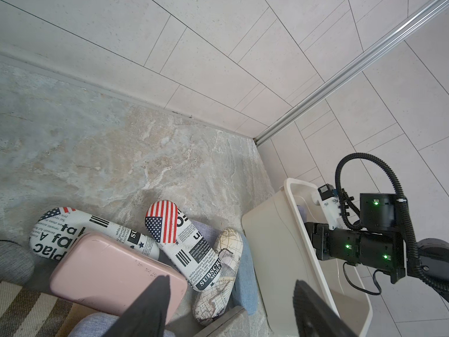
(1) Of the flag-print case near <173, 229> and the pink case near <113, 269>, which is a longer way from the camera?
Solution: flag-print case
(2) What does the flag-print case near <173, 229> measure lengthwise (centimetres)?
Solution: 16.1
